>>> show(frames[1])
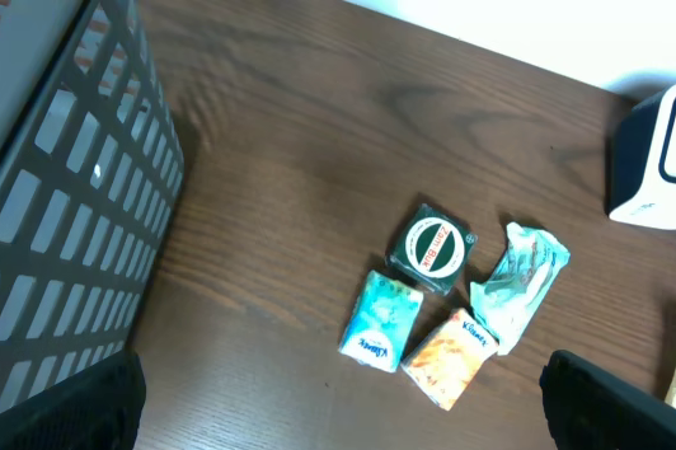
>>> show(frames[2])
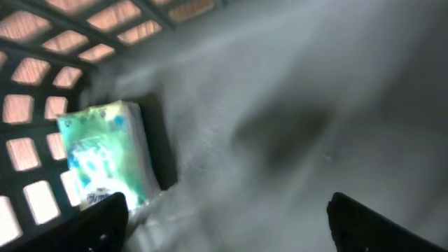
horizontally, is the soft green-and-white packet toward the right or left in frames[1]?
right
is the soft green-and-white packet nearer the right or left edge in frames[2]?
left
